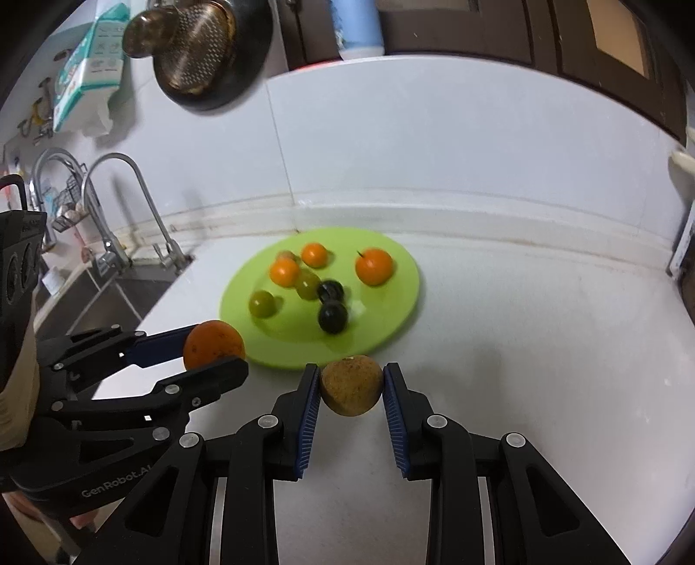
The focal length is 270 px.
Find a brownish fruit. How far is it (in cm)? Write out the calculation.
Location: (351, 381)
Opposite edges: (346, 357), (358, 415)
Size in the image = √((358 − 346)² + (415 − 357)²) = 59 px
True size ≈ 2.5 cm
Depth = focal length × true size ÷ size in the image = 270 × 2.5 ÷ 59 = 11.4 cm
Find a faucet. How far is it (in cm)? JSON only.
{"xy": [177, 257], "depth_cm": 40.3}
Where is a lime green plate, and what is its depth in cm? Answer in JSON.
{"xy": [288, 340], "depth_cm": 24.3}
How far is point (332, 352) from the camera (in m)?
0.218
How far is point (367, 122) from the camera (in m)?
0.282
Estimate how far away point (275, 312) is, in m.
0.278
